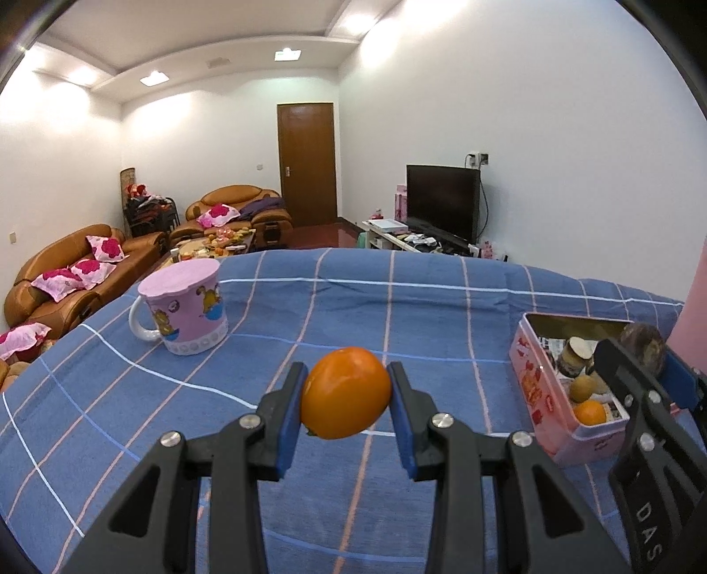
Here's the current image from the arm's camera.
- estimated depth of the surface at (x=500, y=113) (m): 1.06
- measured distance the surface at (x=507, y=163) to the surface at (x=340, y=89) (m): 3.50
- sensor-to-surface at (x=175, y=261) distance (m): 1.49
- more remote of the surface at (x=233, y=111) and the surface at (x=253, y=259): surface at (x=233, y=111)
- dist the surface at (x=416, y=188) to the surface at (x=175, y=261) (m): 1.76
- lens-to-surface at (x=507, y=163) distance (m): 1.15
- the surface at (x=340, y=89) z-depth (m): 3.30
